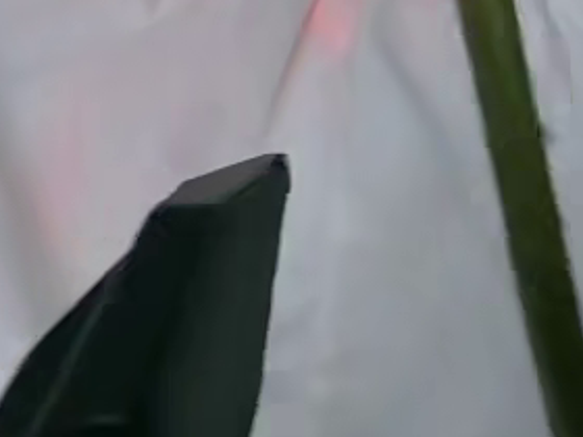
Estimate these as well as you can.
Operator: Straight-line distance, pixel column 469, row 286 to pixel column 302, row 369 in m?
Robot: 0.044 meters.
Operator: Camera-to-pixel column 236, row 331 range in m?
Robot: 0.085 meters.
Operator: Say the depth of pixel column 80, row 88. Report lengths in m.
Robot: 0.235 meters.
Operator: How long would a straight line from pixel column 357, row 390 to pixel column 427, row 286 be in m?
Robot: 0.029 meters.
Operator: Measure pixel column 80, row 88 to pixel column 236, row 331, straight line. Report lengths in m.
Robot: 0.165 meters.
Operator: What depth does the camera see pixel column 469, row 286 at in m?
Robot: 0.197 meters.
Operator: Estimate depth: pixel column 357, row 390. Report lengths in m.
Robot: 0.192 meters.
Operator: Distance from camera to pixel column 396, row 175: does it exceed 0.1 meters?
Robot: Yes.
